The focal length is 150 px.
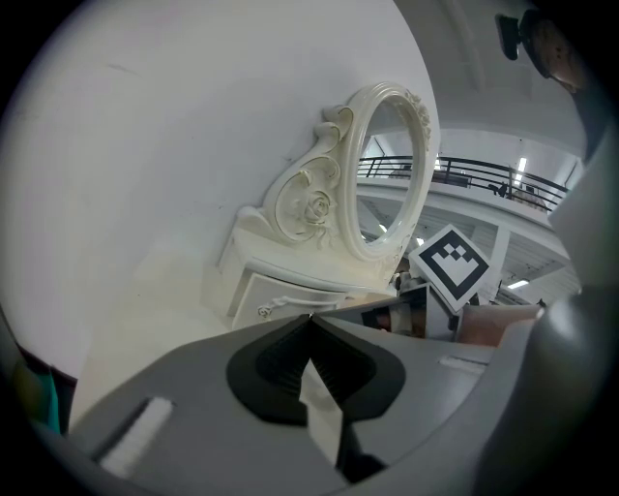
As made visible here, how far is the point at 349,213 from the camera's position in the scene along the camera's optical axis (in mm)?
338

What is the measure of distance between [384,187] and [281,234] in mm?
3859

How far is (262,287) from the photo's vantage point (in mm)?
148

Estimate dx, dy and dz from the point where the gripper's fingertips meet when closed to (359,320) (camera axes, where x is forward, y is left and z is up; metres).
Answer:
(0.021, -0.042, -0.018)

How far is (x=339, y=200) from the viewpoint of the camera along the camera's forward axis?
0.317 meters

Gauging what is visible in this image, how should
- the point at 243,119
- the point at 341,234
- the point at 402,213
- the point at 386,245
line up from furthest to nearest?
the point at 402,213
the point at 386,245
the point at 341,234
the point at 243,119

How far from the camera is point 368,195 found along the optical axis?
11.577 ft

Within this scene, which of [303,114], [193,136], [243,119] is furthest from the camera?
[303,114]

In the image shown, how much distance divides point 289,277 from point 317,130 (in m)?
0.301

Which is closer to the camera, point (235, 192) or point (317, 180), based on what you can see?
point (235, 192)

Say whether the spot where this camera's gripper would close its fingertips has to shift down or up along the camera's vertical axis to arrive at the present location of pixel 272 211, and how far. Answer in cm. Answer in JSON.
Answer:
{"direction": "up", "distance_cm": 11.5}

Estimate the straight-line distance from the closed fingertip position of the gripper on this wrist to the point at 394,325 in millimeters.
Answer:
77

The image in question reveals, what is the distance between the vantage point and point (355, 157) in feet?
0.942

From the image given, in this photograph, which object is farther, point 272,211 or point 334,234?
point 334,234

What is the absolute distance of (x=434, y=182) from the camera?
235.5cm

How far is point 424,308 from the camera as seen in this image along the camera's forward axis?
9.7cm

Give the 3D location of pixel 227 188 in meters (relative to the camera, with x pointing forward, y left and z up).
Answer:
(0.224, 0.140, 0.102)

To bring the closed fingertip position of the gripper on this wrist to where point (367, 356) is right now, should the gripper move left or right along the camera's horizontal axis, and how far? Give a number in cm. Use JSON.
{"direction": "right", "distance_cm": 1.9}

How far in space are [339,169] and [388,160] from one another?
446.8 cm

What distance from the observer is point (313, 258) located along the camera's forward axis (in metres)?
0.341

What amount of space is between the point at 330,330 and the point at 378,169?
178.43 inches

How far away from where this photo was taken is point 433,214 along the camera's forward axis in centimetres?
259.6

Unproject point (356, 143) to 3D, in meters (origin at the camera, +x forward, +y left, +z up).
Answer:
(0.276, -0.106, 0.229)

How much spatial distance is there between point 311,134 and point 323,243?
9.76 inches

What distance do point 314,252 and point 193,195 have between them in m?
0.266

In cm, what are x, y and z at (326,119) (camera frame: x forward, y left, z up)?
(26.1, -3.9, 28.2)

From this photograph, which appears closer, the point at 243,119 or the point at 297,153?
the point at 243,119
